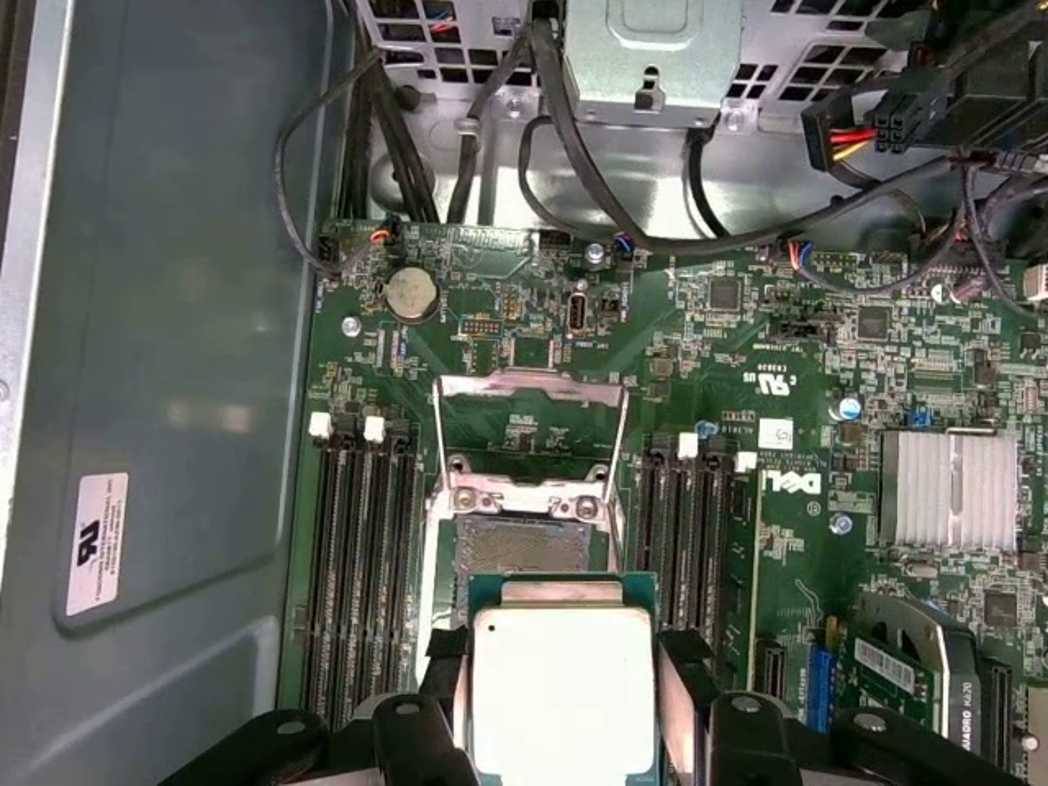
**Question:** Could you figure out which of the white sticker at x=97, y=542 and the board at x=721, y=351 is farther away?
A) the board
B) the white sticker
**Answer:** A)

